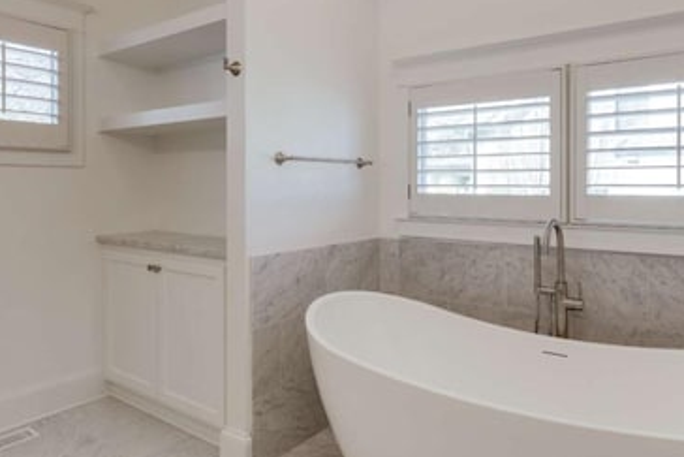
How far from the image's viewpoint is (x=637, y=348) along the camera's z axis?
169cm

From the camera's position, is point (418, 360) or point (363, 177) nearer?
point (418, 360)

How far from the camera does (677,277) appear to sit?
177 cm

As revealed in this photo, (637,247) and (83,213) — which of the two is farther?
(83,213)

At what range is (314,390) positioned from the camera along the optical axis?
2321 mm

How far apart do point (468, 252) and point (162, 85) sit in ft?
6.96

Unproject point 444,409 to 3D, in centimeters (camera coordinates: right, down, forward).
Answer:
(28, 48, 128)

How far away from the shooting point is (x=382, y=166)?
102 inches

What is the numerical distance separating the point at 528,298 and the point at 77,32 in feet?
8.80

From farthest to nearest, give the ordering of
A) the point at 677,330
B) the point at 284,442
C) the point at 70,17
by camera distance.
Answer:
1. the point at 70,17
2. the point at 284,442
3. the point at 677,330

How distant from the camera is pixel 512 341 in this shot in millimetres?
1908

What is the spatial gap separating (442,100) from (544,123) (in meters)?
0.52

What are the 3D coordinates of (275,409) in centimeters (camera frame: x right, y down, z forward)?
(-28, 77, 211)

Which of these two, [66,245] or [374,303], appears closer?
[374,303]

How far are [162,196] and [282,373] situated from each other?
146cm

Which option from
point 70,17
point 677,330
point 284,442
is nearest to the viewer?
point 677,330

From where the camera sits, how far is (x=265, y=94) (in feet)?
6.44

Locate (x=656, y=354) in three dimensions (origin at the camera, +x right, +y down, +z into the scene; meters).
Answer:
(1.13, 0.45, 1.64)

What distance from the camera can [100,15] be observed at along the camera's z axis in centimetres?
269

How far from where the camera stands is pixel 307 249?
7.22 ft

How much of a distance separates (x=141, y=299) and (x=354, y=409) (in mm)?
1465

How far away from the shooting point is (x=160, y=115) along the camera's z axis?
2.38 metres

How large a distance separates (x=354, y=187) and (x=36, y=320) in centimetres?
174
